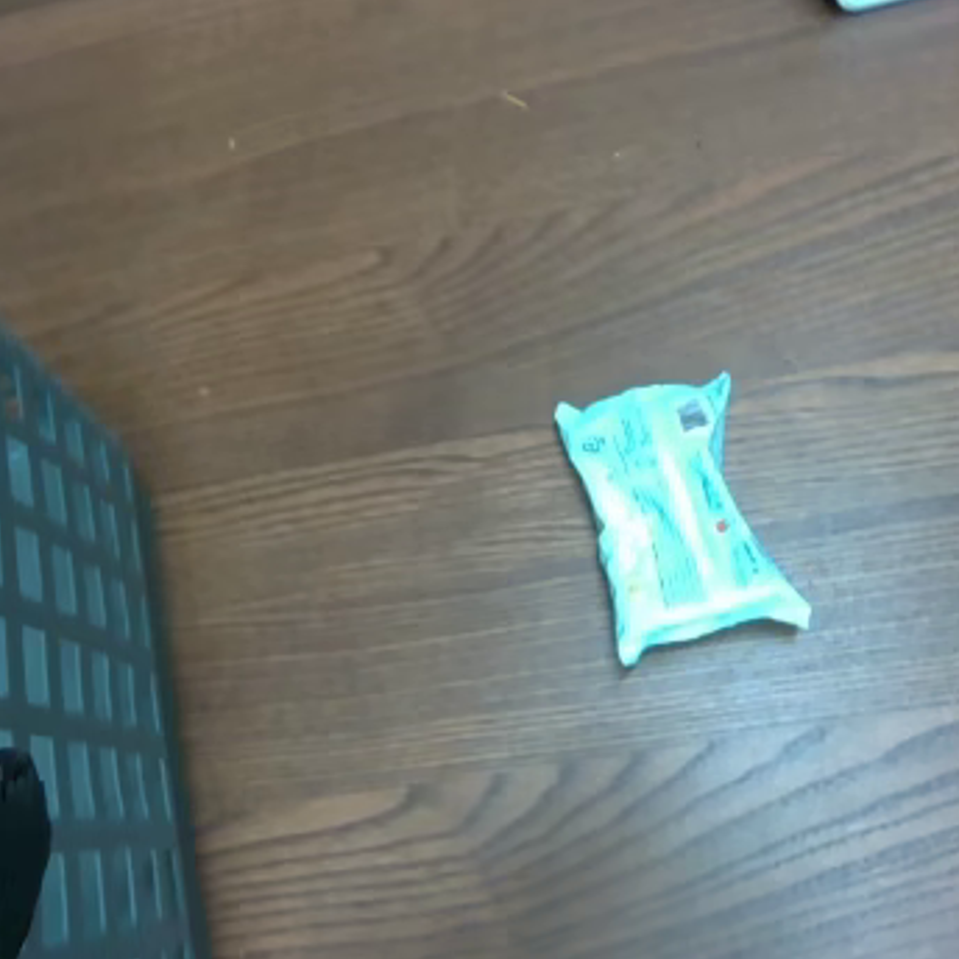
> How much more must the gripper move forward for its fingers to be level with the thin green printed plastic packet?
10.2 inches.
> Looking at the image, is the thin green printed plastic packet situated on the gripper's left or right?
Right.
